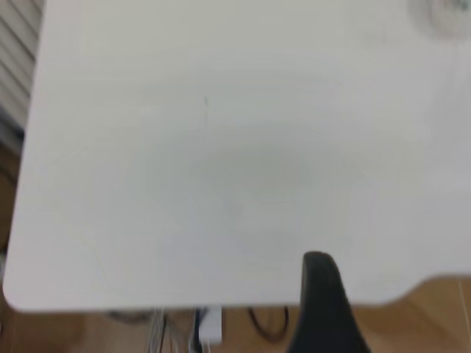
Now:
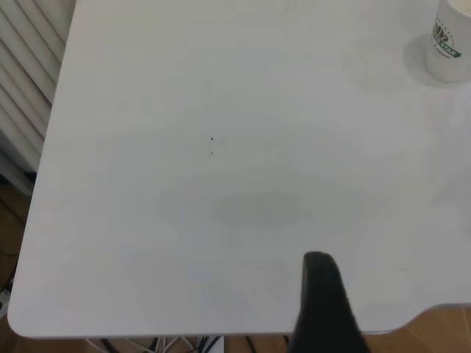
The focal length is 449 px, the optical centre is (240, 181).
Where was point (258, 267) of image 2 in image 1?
[255, 236]
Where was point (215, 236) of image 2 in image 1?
[211, 205]
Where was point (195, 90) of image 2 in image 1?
[185, 48]
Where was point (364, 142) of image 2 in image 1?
[364, 103]
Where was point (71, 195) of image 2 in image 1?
[59, 164]
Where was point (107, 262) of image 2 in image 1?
[100, 233]
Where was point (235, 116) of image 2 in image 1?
[228, 77]
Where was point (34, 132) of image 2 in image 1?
[19, 89]
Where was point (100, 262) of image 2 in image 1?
[93, 233]
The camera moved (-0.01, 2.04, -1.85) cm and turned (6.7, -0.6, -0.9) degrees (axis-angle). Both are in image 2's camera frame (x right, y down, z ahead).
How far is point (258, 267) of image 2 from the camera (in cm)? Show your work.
Match in image 1: (255, 236)
Lens distortion: small
Corrected for the turn = (255, 236) rotated by (-6.7, 0.6, 0.9) degrees = (259, 291)
Disparity in y = 291 - 267 = 24 px
Pixels from centre = 291 - 181 = 110 px
Depth = (focal length * move down - pixels from centre * move ahead) / disparity = (449 * 2.04 - 110 * (-1.85)) / 24 = (915.96 - (-203.5)) / 24 = 1119.46 / 24 = 46.6 cm
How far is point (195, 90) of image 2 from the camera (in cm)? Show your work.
Match in image 1: (185, 48)
Lens distortion: small
Corrected for the turn = (185, 48) rotated by (-6.7, 0.6, 0.9) degrees = (193, 103)
Disparity in y = 103 - 90 = 13 px
Pixels from centre = 103 - 181 = -78 px
Depth = (focal length * move down - pixels from centre * move ahead) / disparity = (449 * 2.04 - (-78) * (-1.85)) / 13 = (915.96 - 144.3) / 13 = 771.66 / 13 = 59.4 cm
